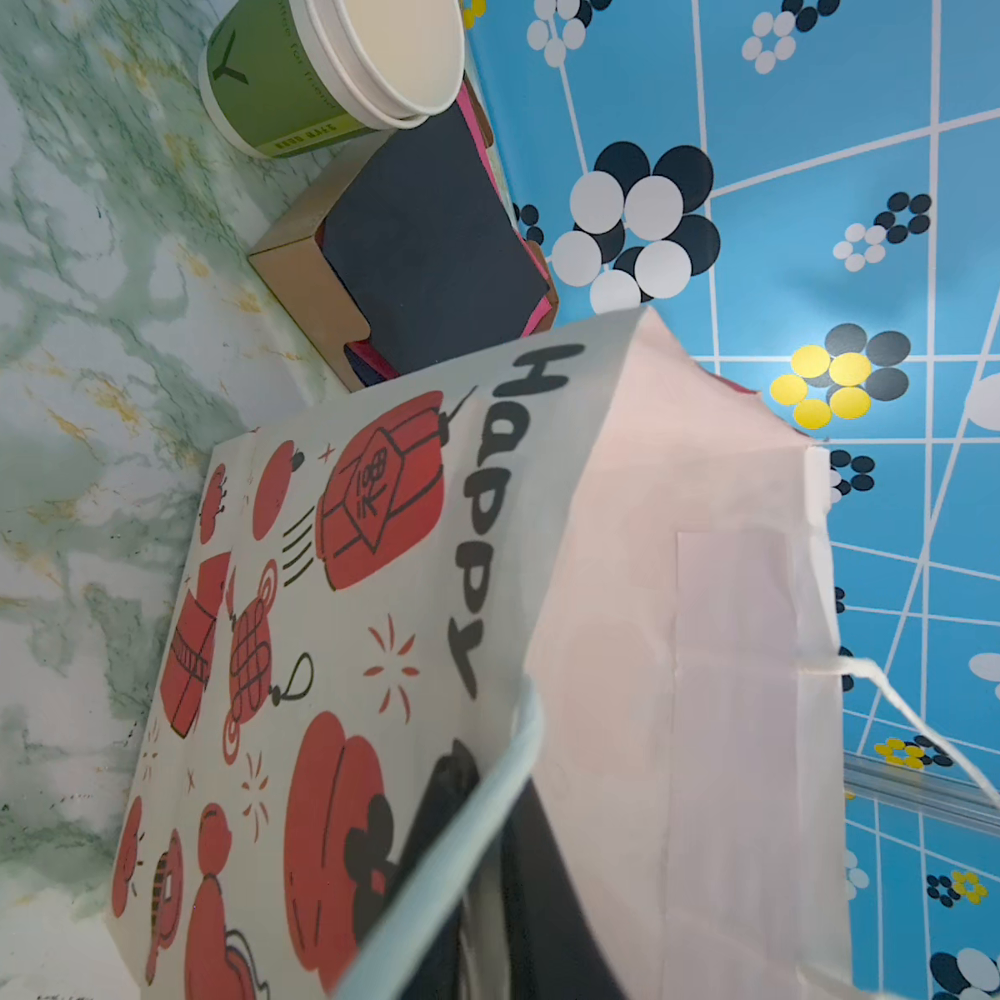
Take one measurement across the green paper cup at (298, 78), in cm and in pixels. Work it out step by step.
True size ≈ 13.9 cm
Edge pixels: (201, 78), (462, 78)
Apparent size = 462 - 201 = 261 px
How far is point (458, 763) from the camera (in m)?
0.10
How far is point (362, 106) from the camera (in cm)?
26.0
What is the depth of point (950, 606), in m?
0.60
